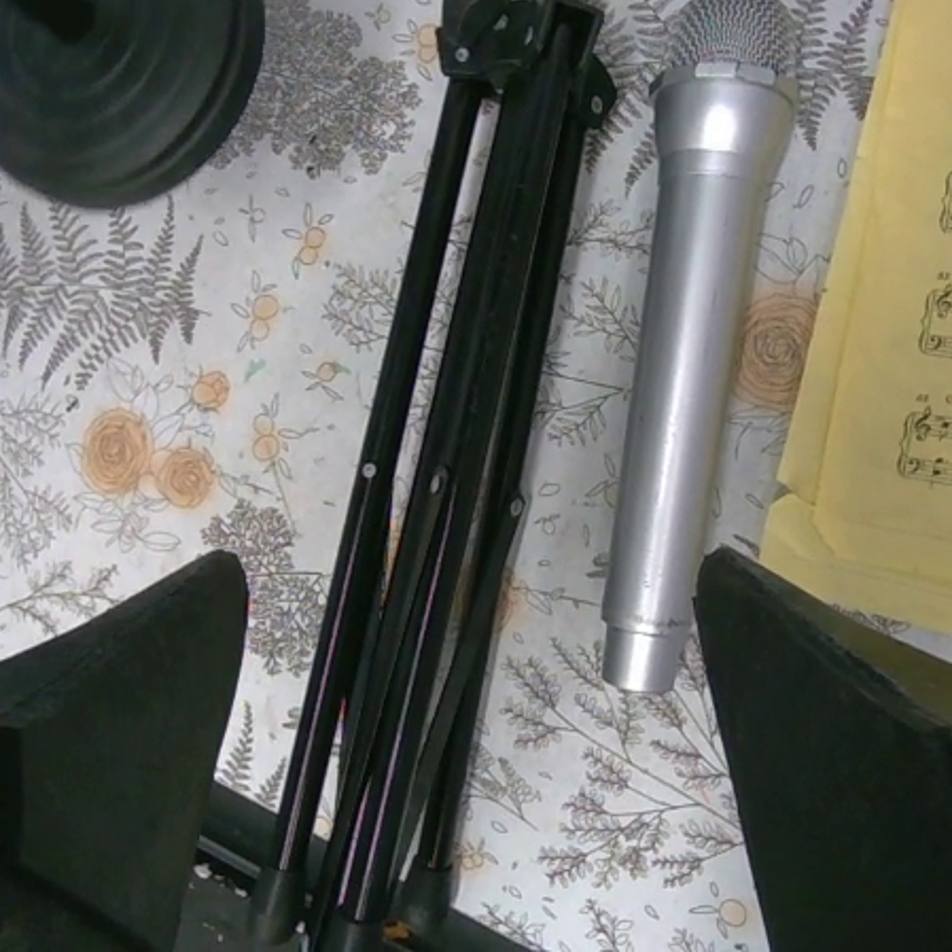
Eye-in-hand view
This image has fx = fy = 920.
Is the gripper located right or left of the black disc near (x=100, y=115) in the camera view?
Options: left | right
right
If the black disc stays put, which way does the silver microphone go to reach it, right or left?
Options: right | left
left
